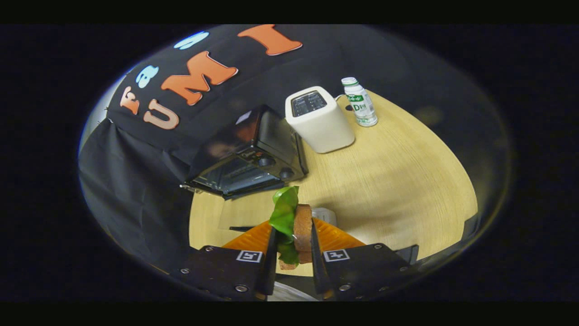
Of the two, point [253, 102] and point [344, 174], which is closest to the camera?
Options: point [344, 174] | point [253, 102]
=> point [344, 174]
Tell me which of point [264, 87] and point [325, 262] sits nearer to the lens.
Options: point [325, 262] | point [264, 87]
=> point [325, 262]
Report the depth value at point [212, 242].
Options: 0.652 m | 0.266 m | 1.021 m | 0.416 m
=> 0.416 m
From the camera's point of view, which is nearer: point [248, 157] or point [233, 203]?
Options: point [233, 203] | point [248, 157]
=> point [248, 157]
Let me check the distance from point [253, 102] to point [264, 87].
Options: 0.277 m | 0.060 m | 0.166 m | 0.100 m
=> 0.100 m
